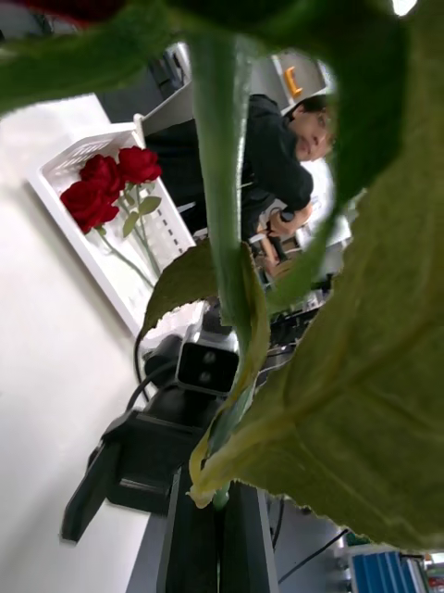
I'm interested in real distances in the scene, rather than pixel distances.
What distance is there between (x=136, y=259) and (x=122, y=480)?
0.58 meters

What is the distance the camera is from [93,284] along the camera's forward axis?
615mm

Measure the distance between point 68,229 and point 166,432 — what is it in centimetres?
41.6

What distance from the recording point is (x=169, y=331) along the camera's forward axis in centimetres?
65.1

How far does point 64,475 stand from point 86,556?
0.09 m

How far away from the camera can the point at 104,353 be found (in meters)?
0.58

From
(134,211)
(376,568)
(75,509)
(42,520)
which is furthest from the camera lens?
(376,568)

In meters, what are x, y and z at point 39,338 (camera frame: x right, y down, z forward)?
(-0.234, 0.054, 0.469)

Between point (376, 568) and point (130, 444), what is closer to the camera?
point (130, 444)

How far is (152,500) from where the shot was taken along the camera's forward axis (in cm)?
24.7

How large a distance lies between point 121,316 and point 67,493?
279 mm

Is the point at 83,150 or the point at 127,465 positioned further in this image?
the point at 83,150

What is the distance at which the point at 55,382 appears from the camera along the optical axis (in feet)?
1.54

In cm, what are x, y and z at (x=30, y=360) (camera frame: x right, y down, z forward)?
(-23.3, 7.9, 44.5)

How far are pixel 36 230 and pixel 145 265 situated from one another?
0.29 m

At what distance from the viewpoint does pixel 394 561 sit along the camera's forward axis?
11.811 ft

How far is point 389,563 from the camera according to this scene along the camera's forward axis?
3.60 m

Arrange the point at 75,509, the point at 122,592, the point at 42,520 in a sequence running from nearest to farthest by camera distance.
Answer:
the point at 75,509
the point at 42,520
the point at 122,592

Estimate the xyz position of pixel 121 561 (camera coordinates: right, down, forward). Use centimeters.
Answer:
(-12.6, 34.0, 46.1)

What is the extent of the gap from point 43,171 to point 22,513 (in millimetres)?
450

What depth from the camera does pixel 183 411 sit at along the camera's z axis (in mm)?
268

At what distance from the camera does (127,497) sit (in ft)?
0.81

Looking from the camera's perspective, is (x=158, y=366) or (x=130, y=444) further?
(x=158, y=366)
